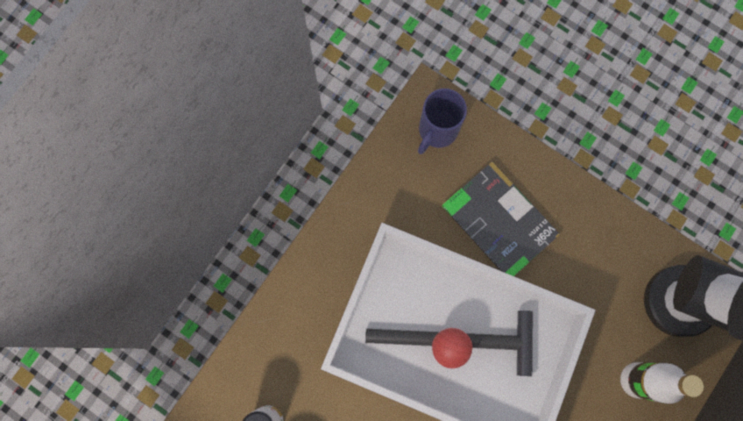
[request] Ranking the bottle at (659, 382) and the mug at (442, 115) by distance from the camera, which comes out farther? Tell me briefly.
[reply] The mug is the more distant one.
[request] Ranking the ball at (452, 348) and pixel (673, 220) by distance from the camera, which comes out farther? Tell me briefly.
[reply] Pixel (673, 220) is the more distant one.
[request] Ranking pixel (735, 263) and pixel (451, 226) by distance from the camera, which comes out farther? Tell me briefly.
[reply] Pixel (735, 263) is the more distant one.
